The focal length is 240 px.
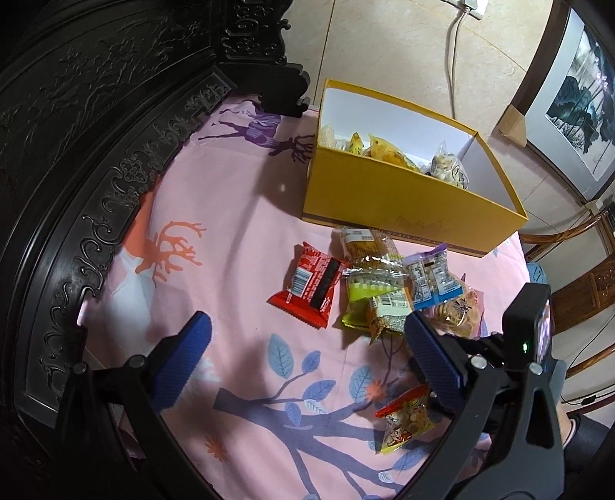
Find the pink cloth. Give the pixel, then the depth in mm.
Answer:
(231,239), 283 mm

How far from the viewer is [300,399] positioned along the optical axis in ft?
0.663

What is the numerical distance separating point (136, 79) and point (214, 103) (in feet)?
0.574

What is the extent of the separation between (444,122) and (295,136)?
11.64 inches

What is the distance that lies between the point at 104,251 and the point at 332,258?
25.5 centimetres

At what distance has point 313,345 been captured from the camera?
23.4cm

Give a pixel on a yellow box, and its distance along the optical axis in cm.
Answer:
(404, 208), 26.4 cm

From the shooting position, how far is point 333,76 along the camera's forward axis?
0.436 m

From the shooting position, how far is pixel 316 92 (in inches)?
18.78

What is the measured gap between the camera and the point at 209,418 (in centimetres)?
16.8

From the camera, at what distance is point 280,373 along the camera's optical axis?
0.214 metres

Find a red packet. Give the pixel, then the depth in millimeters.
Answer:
(311,285), 245 millimeters

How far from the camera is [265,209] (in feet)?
1.022

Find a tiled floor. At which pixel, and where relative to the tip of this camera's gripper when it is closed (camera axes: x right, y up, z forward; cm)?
(384, 50), offset (16.5, 44.6, 22.5)

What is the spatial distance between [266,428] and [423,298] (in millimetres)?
229

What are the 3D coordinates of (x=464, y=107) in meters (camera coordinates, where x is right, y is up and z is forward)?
(0.385, 0.337, 0.411)

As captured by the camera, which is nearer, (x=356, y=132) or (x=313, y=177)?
(x=313, y=177)

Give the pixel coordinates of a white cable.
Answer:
[454,58]

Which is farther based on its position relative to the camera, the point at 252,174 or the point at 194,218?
the point at 252,174

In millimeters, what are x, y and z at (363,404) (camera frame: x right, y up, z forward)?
(60, -170, 206)

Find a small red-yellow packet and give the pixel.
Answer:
(408, 419)

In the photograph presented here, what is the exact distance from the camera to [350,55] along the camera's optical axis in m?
0.383
